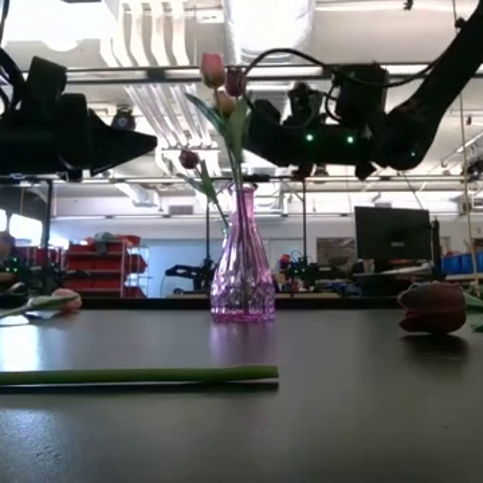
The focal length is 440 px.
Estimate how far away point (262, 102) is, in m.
0.576
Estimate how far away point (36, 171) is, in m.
0.431
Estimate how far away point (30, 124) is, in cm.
41.8
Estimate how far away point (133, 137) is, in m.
0.454
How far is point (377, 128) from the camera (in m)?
0.539
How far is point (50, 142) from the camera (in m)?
0.420
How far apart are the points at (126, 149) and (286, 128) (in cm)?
26.4
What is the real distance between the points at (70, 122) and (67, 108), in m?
0.012
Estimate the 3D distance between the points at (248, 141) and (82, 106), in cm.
25.8
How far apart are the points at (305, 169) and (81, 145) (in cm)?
40.7
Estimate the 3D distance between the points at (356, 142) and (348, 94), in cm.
6.7
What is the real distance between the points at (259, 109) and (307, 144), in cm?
8.5
